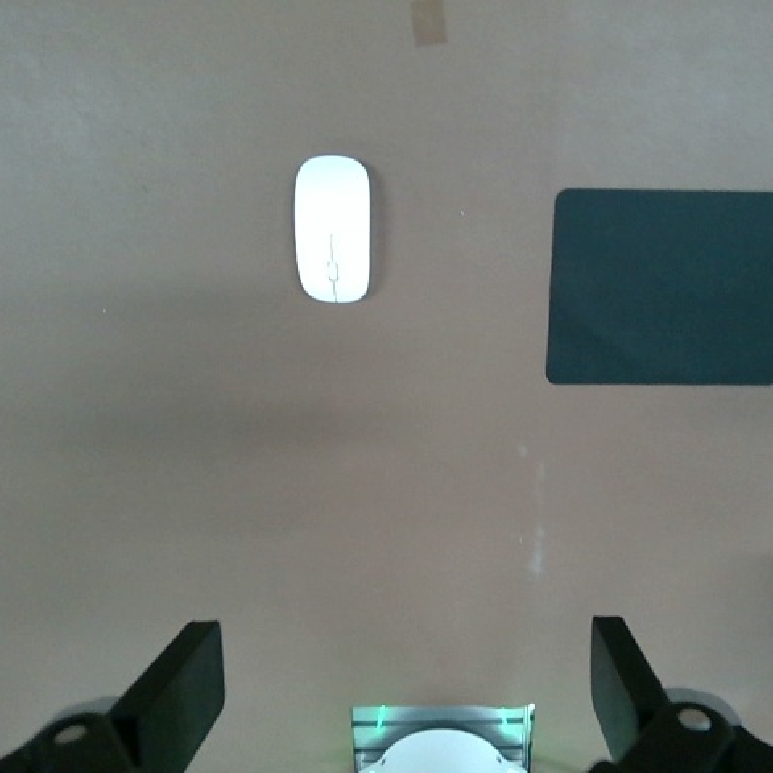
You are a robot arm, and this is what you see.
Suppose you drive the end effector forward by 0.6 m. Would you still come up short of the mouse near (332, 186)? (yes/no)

no

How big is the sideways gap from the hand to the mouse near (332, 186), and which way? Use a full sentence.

The left/right displacement of the mouse near (332, 186) relative to the tool tip is 8.1 cm to the left.

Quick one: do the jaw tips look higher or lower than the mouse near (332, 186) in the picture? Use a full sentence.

In the picture, the jaw tips appear lower than the mouse near (332, 186).

